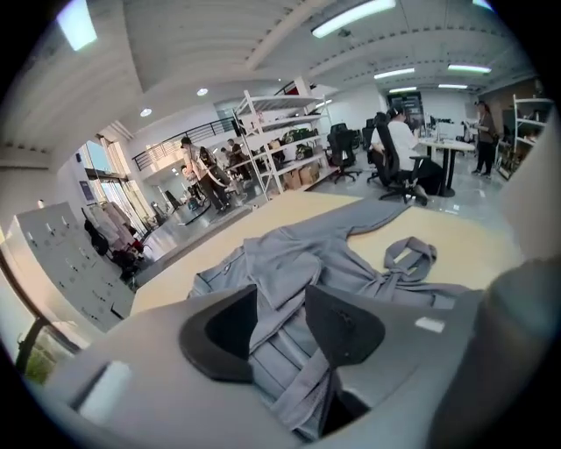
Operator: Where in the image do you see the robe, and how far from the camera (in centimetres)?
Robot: (298, 253), 32.4 centimetres
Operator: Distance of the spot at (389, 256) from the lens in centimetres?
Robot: 21.9 centimetres.
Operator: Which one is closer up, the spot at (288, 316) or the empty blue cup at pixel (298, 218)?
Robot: There isn't an empty blue cup in this view.
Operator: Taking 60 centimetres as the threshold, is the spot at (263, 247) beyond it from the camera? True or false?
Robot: False.
